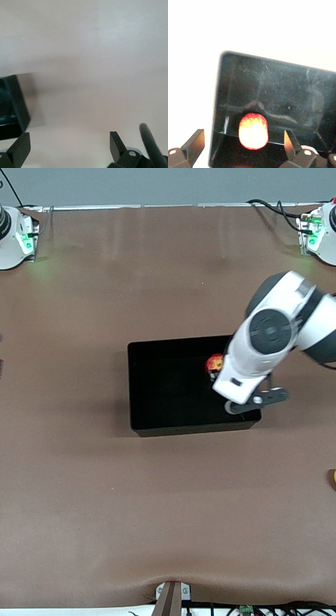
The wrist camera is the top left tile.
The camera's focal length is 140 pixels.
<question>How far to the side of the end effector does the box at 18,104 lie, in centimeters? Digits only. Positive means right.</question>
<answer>-21.5</answer>
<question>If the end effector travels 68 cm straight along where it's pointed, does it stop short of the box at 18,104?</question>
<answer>Nope.</answer>
